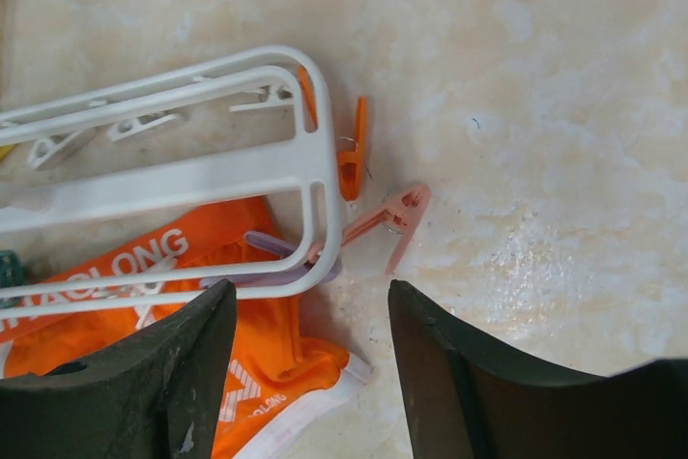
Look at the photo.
Q: If the image is covered over from the top downward, is the lilac clothespin at (261, 241) hidden before the underwear at (296, 376)?
A: yes
Q: Would moving the gripper rightward in the image take it from the orange clothespin at (401, 212) toward the lilac clothespin at (261, 241)?
A: no
Q: Project the centers of the orange clothespin at (401, 212) and the underwear at (296, 376) onto the image's horizontal axis. Which end of the resulting interval, left or right, comes from the orange clothespin at (401, 212)?
A: right
Q: If detections are sorted by top-left-origin y in ascending order, which comes first, the underwear at (296, 376) or the orange clothespin at (401, 212)?
A: the orange clothespin
